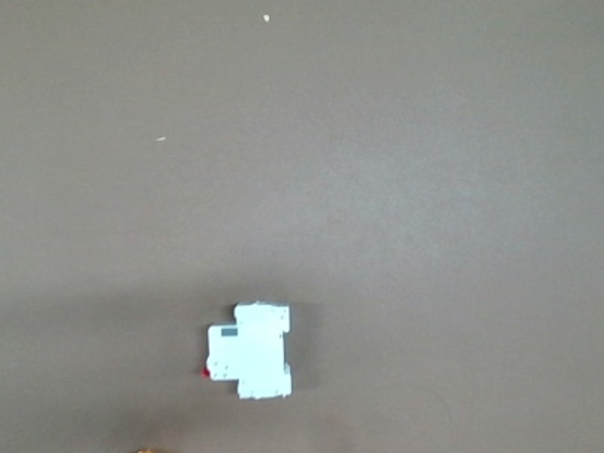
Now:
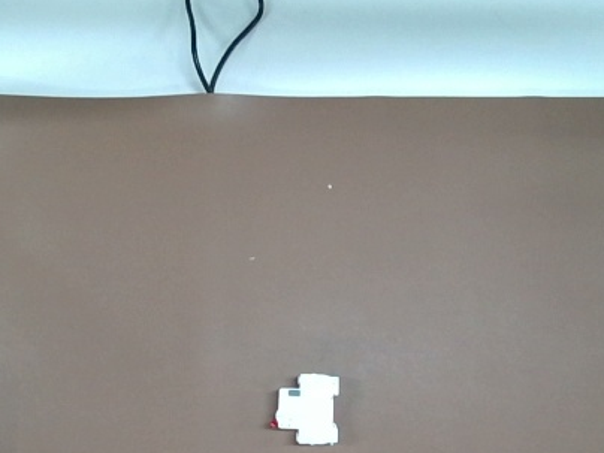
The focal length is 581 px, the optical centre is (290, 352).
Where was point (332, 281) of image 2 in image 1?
[277, 166]
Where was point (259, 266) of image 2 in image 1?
[171, 150]
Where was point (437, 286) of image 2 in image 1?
[426, 165]
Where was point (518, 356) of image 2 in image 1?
[537, 260]
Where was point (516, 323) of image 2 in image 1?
[537, 214]
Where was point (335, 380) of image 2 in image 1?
[284, 312]
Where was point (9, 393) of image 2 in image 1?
out of view
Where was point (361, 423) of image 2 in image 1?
[323, 360]
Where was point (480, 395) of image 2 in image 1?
[483, 316]
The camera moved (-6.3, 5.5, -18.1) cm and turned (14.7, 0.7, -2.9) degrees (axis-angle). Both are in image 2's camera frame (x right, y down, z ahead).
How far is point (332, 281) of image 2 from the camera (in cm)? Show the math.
In image 1: (277, 166)
Lens distortion: small
Without the rotation = (277, 166) rotated by (-14.7, -0.7, 2.9) degrees = (276, 320)
Disparity in x = 276 - 332 = -56 px
Pixels from centre = 276 - 290 = -14 px
Depth = (focal length * move right - pixels from centre * move ahead) / disparity = (581 * (-6.3) - (-14) * (-18.1)) / (-56) = (-3660.3 - 253.4) / (-56) = -3913.7 / (-56) = 69.9 cm
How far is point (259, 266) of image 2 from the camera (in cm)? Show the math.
In image 1: (171, 150)
Lens distortion: small
Without the rotation = (171, 150) rotated by (-14.7, -0.7, 2.9) degrees = (176, 301)
Disparity in x = 176 - 259 = -83 px
Pixels from centre = 176 - 290 = -114 px
Depth = (focal length * move right - pixels from centre * move ahead) / disparity = (581 * (-6.3) - (-114) * (-18.1)) / (-83) = (-3660.3 - 2063.4) / (-83) = -5723.7 / (-83) = 69.0 cm
